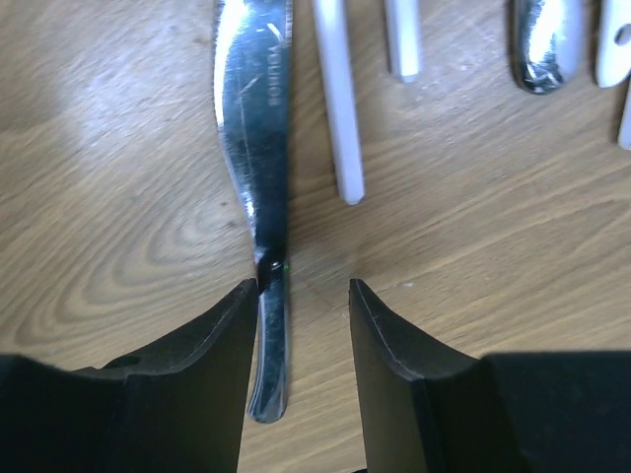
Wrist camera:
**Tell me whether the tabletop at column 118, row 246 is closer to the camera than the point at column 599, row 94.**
Nope.

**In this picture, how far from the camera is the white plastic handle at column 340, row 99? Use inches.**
4.6 inches.

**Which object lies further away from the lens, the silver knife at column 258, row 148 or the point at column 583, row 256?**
The point at column 583, row 256.

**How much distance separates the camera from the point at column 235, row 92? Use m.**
0.114 meters.

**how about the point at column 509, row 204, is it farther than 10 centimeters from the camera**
Yep.

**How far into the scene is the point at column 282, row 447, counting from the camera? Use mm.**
228 millimeters.

